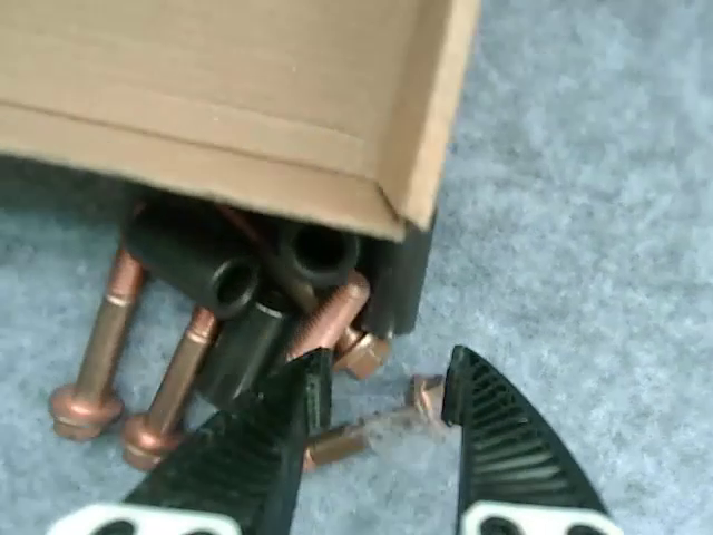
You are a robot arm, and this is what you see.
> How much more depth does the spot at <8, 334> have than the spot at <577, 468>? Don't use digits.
sixty-eight millimetres
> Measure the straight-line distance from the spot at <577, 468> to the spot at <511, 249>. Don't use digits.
sixty-seven millimetres
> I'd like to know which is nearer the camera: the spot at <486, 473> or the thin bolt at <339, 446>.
the spot at <486, 473>
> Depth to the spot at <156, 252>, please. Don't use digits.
one hundred twenty-three millimetres
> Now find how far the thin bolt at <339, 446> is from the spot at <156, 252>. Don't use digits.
seventy-seven millimetres
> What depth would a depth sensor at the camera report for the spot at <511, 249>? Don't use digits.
one hundred forty millimetres
